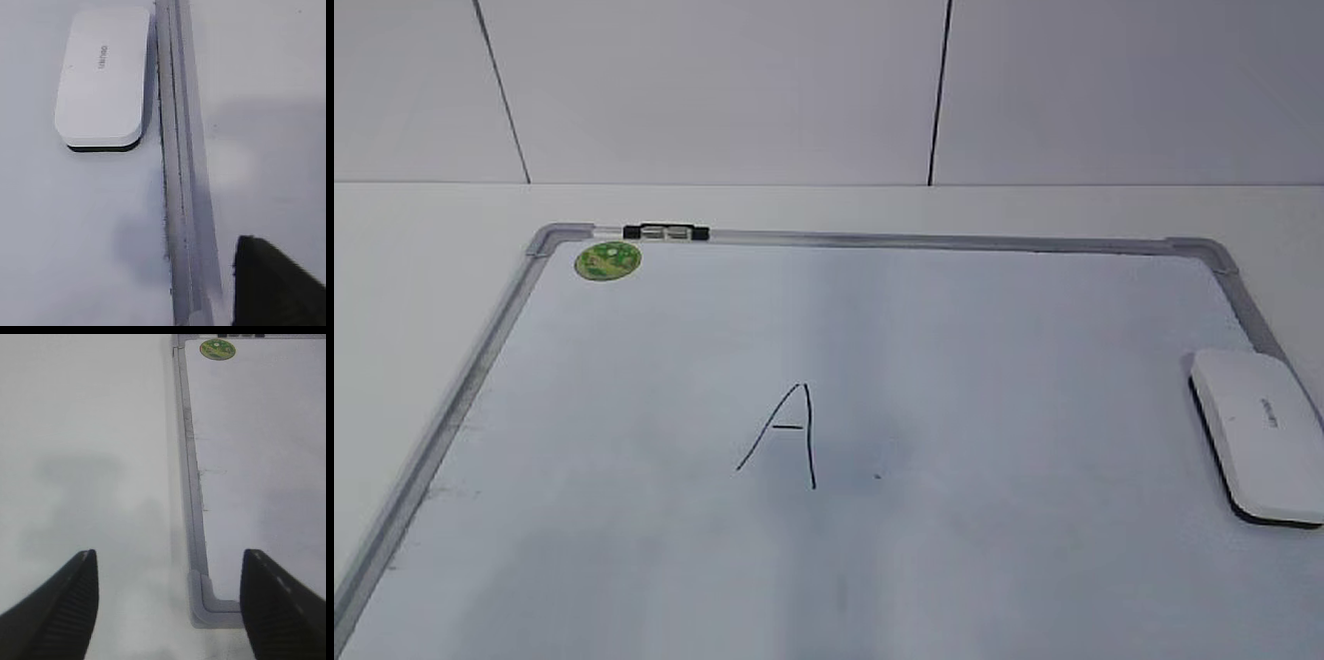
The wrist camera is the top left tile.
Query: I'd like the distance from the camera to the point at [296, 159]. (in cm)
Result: 34.7 cm
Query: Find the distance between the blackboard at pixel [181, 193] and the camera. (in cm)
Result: 33.4 cm
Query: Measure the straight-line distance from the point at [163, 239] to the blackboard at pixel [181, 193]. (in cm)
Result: 3.5 cm
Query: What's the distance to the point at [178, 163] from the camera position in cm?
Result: 34.8 cm
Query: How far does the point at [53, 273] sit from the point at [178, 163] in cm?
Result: 10.9 cm
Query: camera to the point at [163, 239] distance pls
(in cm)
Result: 31.5 cm
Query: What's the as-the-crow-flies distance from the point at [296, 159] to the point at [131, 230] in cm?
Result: 11.7 cm
